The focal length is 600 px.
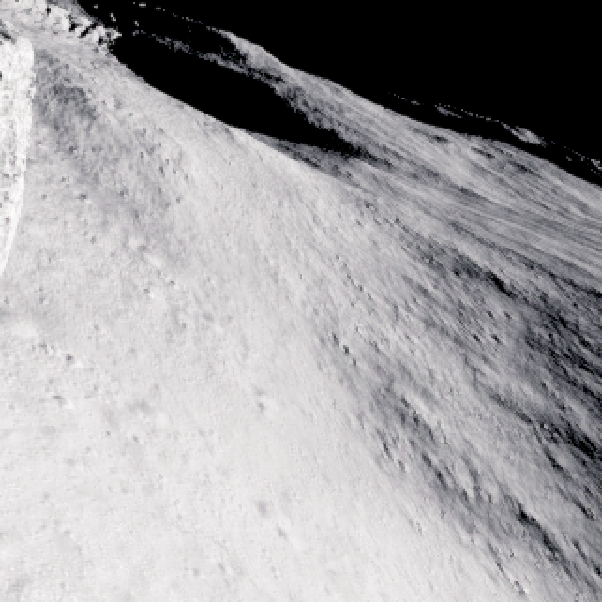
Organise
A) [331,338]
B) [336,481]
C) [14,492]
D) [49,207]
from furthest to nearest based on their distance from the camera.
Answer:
[331,338]
[49,207]
[336,481]
[14,492]

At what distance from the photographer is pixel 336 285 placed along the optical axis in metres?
45.9

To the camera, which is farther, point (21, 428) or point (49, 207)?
point (49, 207)

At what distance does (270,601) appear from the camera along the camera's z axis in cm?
1445

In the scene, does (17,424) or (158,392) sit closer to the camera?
(17,424)

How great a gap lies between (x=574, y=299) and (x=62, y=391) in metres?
71.3

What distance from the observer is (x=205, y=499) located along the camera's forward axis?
1692 centimetres

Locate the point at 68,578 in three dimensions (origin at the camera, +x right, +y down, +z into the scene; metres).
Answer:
(-3.80, 4.61, 10.57)

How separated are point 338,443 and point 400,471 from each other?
13.8 feet

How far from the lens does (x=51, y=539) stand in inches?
443

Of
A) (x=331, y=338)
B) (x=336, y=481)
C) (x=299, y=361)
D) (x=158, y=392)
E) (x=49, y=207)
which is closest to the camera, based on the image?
(x=158, y=392)

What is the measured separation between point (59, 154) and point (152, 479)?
22.9 metres

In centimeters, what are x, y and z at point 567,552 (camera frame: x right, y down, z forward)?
(1511, 1414, 3297)

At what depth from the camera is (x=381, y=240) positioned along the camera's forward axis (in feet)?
209

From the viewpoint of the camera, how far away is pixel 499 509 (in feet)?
109

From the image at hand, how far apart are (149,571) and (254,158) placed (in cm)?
4954

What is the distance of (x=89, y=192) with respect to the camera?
105 ft

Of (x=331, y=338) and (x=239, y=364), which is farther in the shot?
(x=331, y=338)

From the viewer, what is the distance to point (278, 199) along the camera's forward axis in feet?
173

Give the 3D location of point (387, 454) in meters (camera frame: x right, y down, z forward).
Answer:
(4.67, 8.06, 31.50)

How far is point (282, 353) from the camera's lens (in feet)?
108

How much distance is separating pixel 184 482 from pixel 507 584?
734 inches

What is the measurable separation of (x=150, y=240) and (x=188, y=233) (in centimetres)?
401
